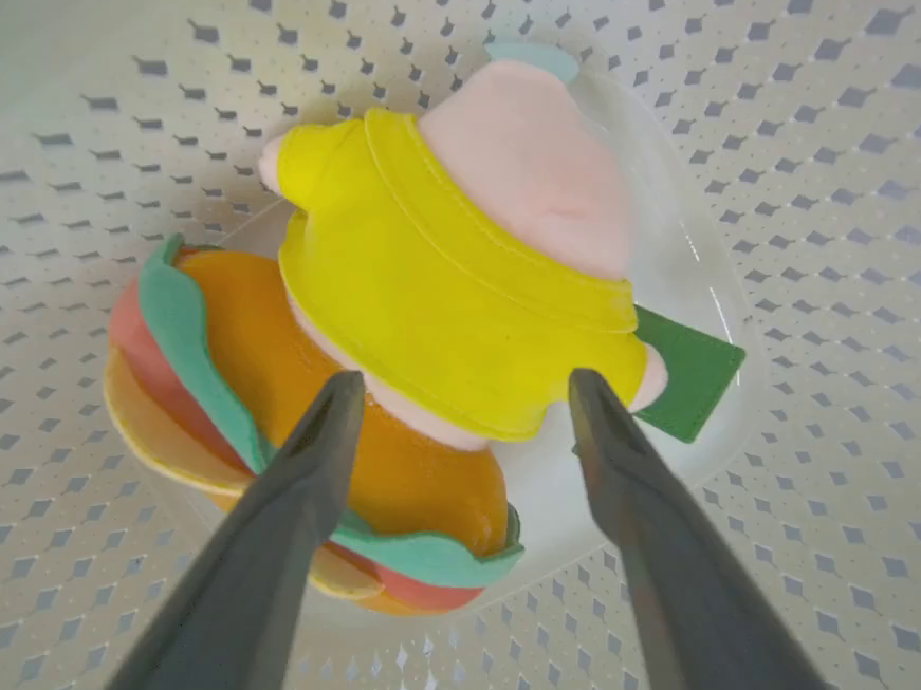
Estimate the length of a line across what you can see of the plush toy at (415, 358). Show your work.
Real size ≈ 12.3 cm
Edge pixels: (264, 150), (501, 475)
Size in the image = sqrt((501 - 264)^2 + (475 - 150)^2) = 402 px
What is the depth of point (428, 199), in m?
0.138
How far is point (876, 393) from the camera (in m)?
0.159
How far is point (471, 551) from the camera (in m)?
0.138
